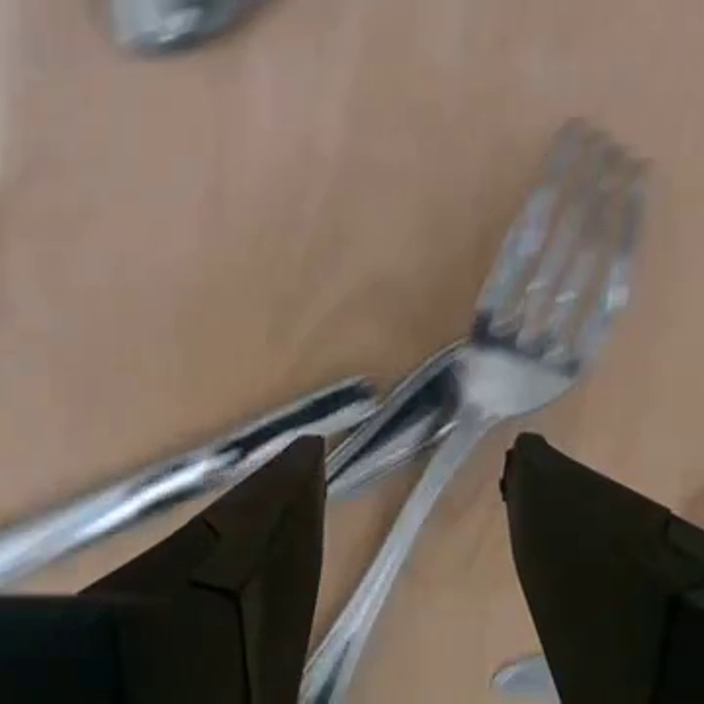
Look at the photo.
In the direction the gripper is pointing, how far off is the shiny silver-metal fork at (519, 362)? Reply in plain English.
In the pointing direction, the distance still to close between the jaws and the shiny silver-metal fork at (519, 362) is 49 millimetres.

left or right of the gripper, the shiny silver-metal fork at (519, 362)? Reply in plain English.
The lateral correction needed for the shiny silver-metal fork at (519, 362) is to the right.

